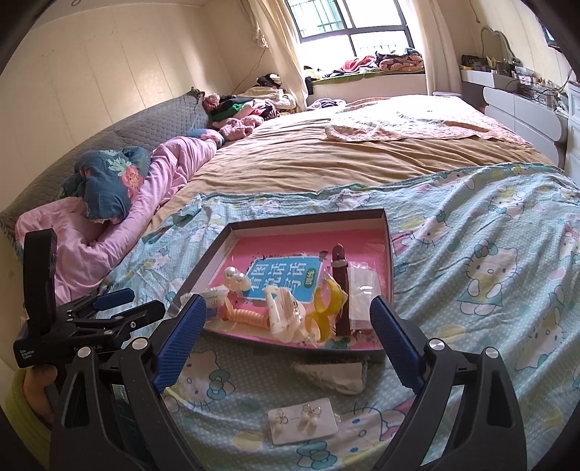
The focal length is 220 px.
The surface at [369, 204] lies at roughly 39.9 cm from the camera.
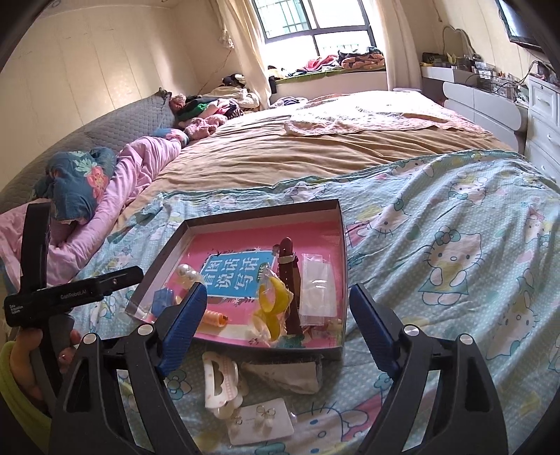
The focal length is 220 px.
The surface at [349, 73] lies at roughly 202.3 cm from the camera.
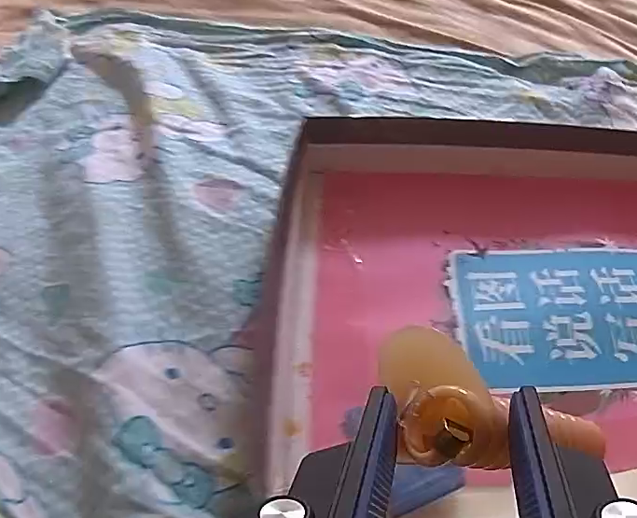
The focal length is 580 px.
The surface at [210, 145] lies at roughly 35.4 cm from the camera.
